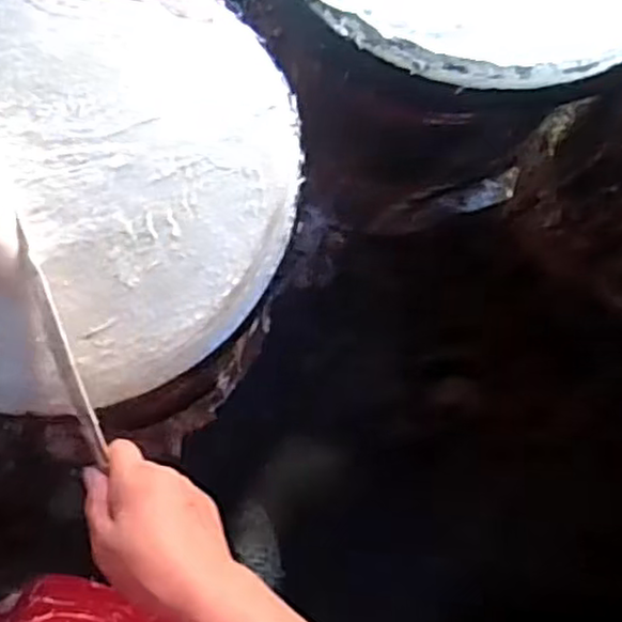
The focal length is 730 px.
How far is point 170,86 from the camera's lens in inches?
21.86

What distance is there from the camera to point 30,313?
1.631 feet

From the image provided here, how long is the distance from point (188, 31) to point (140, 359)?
268mm

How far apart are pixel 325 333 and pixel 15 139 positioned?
0.85 metres

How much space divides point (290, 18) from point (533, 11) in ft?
0.65

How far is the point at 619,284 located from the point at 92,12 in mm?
718

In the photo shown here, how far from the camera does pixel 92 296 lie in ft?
1.68

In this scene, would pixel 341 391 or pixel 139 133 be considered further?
pixel 341 391

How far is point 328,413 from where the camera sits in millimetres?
1305

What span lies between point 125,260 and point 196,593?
0.769 ft

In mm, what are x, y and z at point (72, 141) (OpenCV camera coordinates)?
(-181, -128, 531)

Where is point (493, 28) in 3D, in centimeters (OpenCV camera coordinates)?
(14.3, -22.7, 60.2)

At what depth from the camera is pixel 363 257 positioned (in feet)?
4.26

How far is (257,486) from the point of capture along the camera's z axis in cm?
129.7

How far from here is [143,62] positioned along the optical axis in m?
0.56

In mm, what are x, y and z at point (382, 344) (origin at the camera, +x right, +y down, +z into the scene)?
(118, 56, 1302)

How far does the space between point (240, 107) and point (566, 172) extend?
0.54 m

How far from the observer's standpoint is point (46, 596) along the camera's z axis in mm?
691

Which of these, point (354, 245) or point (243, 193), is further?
point (354, 245)

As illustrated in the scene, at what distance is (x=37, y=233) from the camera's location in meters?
0.52

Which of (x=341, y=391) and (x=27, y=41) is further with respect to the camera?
(x=341, y=391)
